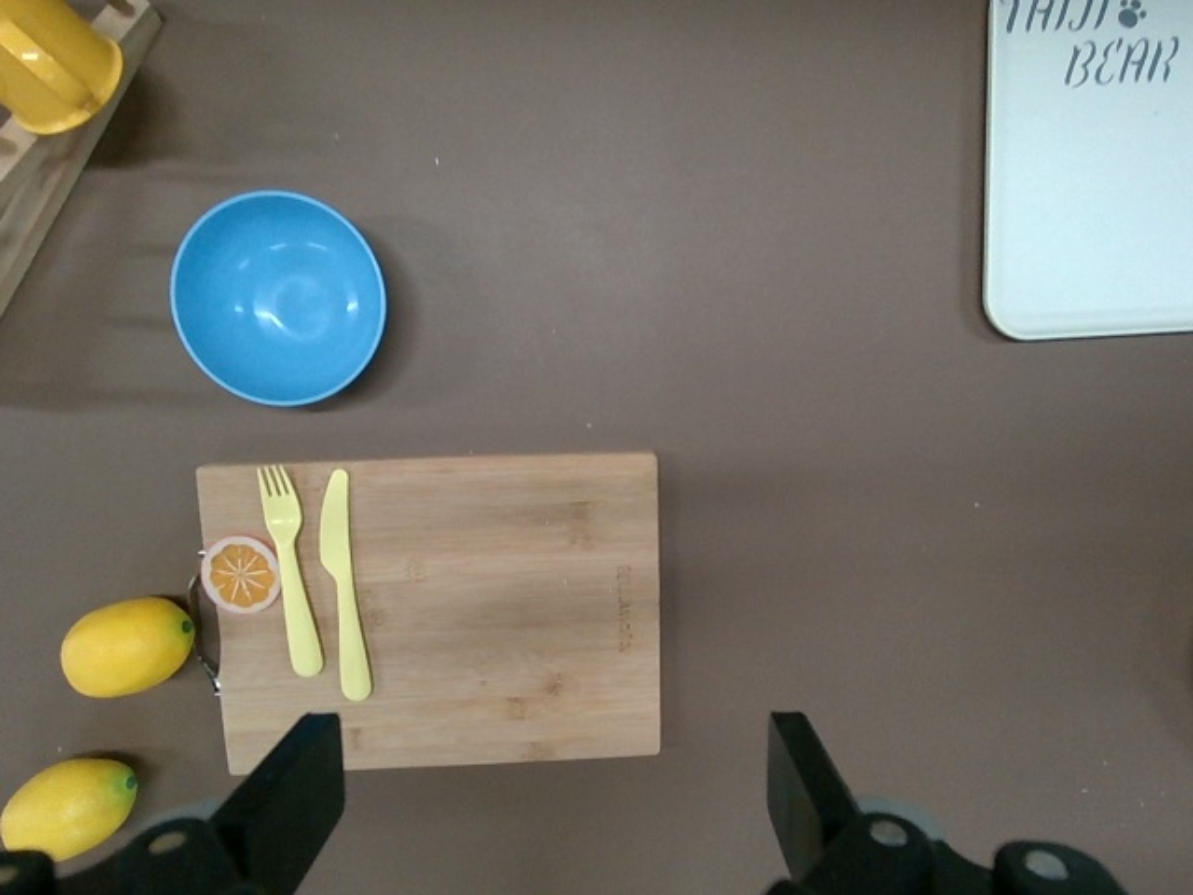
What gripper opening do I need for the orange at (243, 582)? 55 mm
